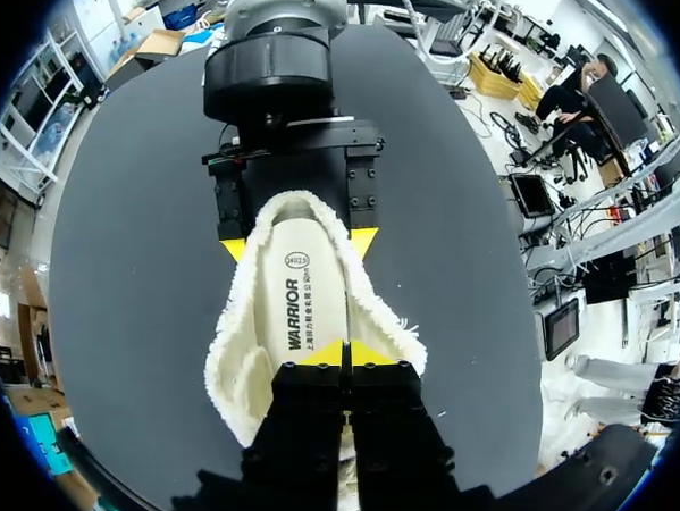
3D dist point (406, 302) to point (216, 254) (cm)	17
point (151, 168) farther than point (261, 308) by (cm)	5
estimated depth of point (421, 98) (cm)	26
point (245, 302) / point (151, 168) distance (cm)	23
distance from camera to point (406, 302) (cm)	19
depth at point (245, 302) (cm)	13
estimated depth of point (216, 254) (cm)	19
